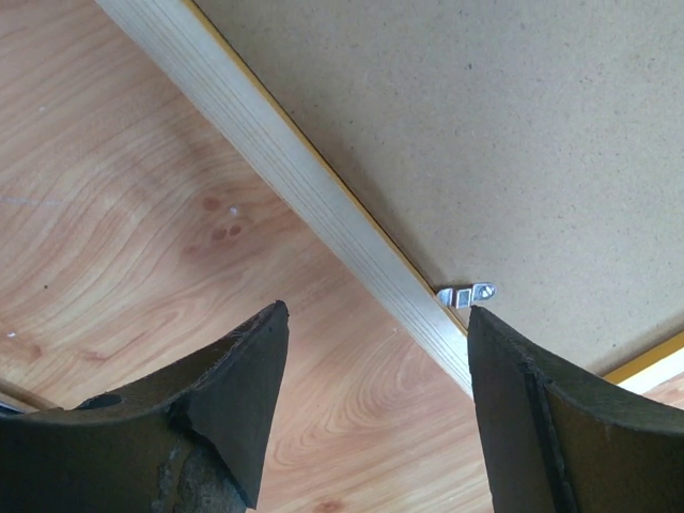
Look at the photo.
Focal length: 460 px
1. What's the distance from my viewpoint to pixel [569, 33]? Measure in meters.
0.126 meters
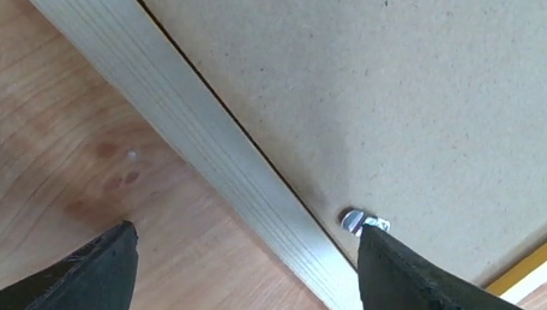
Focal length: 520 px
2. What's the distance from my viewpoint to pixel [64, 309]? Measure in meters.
0.088 meters
